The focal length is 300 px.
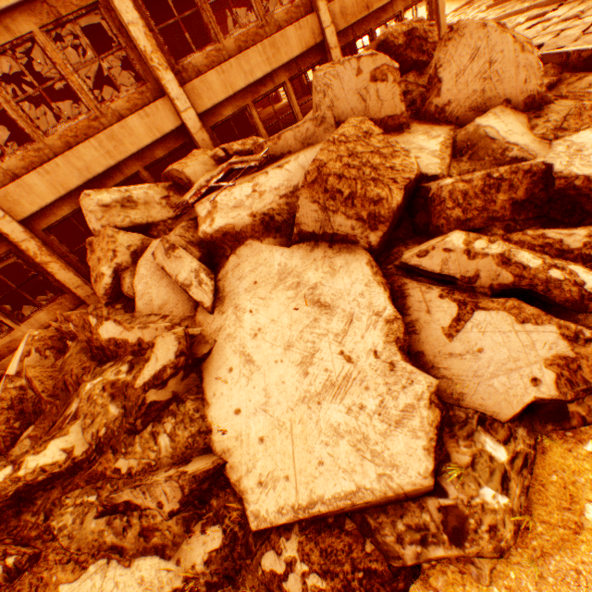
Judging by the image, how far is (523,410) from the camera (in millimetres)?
2971

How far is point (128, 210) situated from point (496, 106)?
763cm

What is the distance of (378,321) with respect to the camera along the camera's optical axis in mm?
3385

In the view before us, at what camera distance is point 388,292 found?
11.9 ft

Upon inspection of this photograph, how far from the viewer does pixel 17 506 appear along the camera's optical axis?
333 cm

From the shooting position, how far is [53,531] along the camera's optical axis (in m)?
3.20

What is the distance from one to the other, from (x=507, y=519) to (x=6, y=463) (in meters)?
5.09

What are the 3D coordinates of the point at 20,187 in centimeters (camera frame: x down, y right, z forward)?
(-246, -622, 669)

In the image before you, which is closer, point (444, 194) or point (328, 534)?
point (328, 534)

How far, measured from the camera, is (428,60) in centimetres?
660

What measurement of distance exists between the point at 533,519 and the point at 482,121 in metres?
5.52

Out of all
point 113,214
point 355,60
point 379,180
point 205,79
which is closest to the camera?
point 379,180

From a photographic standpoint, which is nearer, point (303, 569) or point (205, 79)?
point (303, 569)

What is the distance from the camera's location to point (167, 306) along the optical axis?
17.5 ft

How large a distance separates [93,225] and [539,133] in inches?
340

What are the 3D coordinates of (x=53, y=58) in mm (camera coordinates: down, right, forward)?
(-5079, -5197, 6336)

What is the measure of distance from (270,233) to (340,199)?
1686 mm

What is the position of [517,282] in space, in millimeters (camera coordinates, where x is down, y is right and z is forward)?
(-143, 2361, 3154)

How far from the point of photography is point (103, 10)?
644 centimetres

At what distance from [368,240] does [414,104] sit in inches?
167

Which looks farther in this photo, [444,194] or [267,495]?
[444,194]

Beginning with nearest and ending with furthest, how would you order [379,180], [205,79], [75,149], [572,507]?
[572,507] < [379,180] < [75,149] < [205,79]

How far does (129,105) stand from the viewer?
23.7 feet
